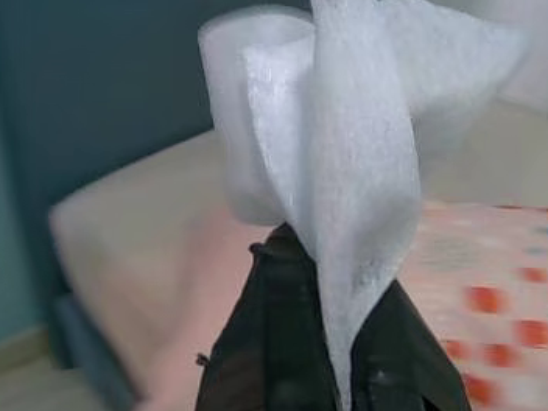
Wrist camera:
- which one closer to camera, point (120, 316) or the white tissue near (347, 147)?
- The white tissue near (347, 147).
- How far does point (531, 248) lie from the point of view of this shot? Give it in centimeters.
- Around 60.7 centimeters.
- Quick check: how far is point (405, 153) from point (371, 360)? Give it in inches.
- I'd say 0.9 inches.
